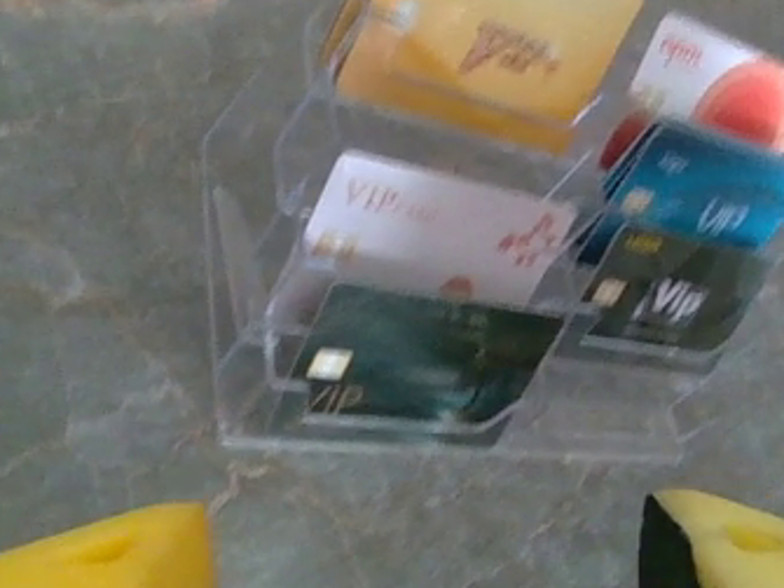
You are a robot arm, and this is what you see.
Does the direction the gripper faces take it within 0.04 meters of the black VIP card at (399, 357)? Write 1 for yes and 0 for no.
0
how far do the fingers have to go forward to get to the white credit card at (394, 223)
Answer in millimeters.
About 157 millimeters
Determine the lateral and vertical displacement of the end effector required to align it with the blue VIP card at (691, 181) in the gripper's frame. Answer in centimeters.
Right by 8.8 centimeters, down by 5.7 centimeters
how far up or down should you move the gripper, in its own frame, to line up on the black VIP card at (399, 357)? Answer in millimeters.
Down by 84 millimeters
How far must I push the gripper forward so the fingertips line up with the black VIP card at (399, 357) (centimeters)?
About 15.1 centimeters
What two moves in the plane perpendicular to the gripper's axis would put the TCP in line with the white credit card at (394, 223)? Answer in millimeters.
Left by 10 millimeters, down by 45 millimeters
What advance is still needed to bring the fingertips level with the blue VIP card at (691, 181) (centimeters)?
About 21.3 centimeters
